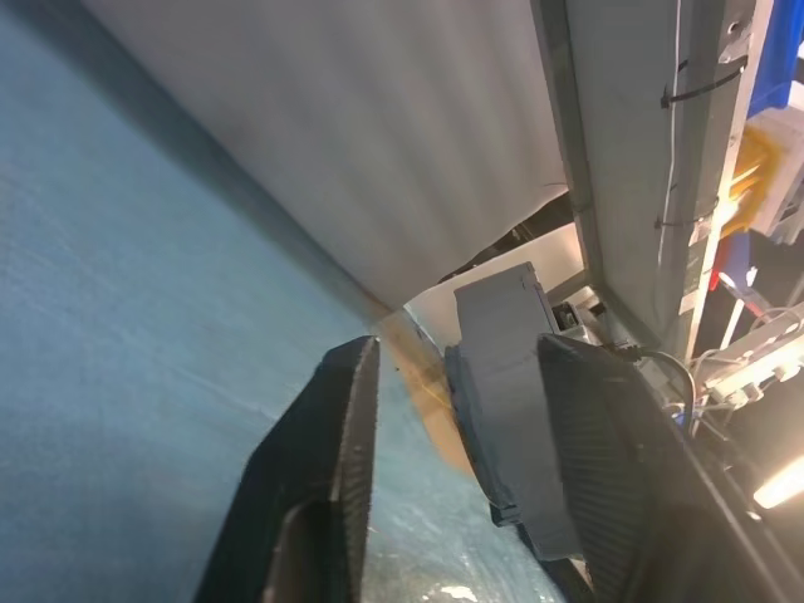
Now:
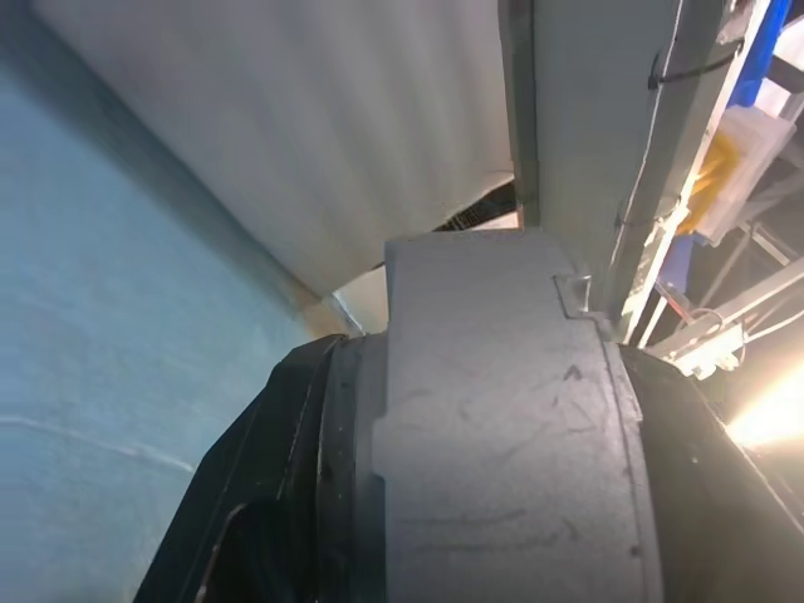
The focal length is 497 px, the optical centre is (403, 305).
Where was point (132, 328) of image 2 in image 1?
[246, 328]
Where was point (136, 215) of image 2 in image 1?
[241, 242]
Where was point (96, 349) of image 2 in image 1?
[225, 341]
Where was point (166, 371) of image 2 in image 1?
[272, 361]
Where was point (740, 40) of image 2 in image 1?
[743, 58]
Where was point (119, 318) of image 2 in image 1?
[238, 320]
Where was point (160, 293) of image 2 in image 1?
[263, 303]
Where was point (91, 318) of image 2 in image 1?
[220, 319]
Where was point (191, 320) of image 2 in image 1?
[287, 325]
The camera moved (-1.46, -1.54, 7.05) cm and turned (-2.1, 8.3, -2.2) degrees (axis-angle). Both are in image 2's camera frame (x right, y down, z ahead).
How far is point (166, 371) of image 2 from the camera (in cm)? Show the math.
In image 1: (272, 361)
Lens distortion: small
Without the rotation = (272, 361) rotated by (2.1, -8.3, 2.2) degrees = (190, 338)
Shift in y = 338 − 371 = -33 px
Pixels from centre = 338 − 305 = 33 px
Depth = (focal length × move down − pixels from centre × move ahead) / shift = (497 × (-1.54) − 33 × 7.05) / (-33) = (-765.38 − 232.65) / (-33) = -998.03 / (-33) = 30.2 cm
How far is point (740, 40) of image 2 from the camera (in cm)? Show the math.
In image 1: (743, 58)
Lens distortion: small
Without the rotation = (743, 58) rotated by (2.1, -8.3, 2.2) degrees = (660, 68)
Shift in x = 660 − 740 = -80 px
Pixels from centre = 660 − 403 = 257 px
Depth = (focal length × move right − pixels from centre × move ahead) / shift = (497 × (-1.46) − 257 × 7.05) / (-80) = (-725.62 − 1811.85) / (-80) = -2537.47 / (-80) = 31.7 cm
